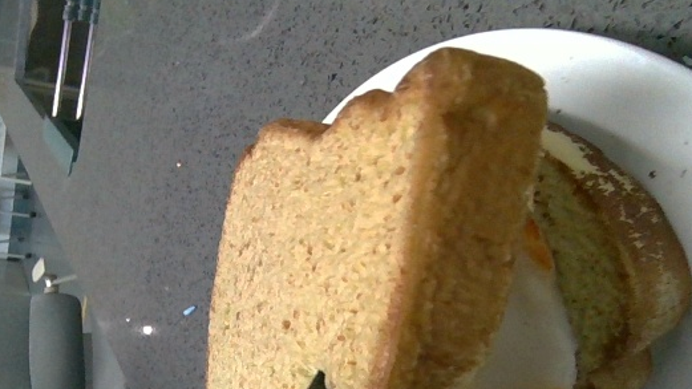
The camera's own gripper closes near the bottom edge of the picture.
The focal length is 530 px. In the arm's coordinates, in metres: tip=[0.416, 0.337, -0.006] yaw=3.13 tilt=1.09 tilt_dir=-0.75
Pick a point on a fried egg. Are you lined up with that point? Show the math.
Fried egg: at (531, 349)
Spot straight below the gripper: (579, 363)
Gap right in the picture ≈ 0.011 m, after correcting for the viewing angle (in raw pixels, the point is left of the landing spot)
Gap up in the picture ≈ 0.005 m
Picture right, in the arm's axes = (cos(yaw), sin(yaw)) = (cos(3.13), sin(3.13)) = (-1.000, 0.012)
Picture up, in the arm's axes = (-sin(yaw), cos(yaw)) = (-0.012, -1.000)
Move = gap right × picture right + gap up × picture up = 0.011 × (-1.000, 0.012) + 0.005 × (-0.012, -1.000) = (-0.011, -0.005) m
Goal = tip + move = (0.416, 0.337) + (-0.011, -0.005) = (0.405, 0.332) m
Length of the move = √((-0.011)² + (-0.005)²) = 0.012 m
Lined up (within 0.02 m)? 0.012 < 0.02, so yes
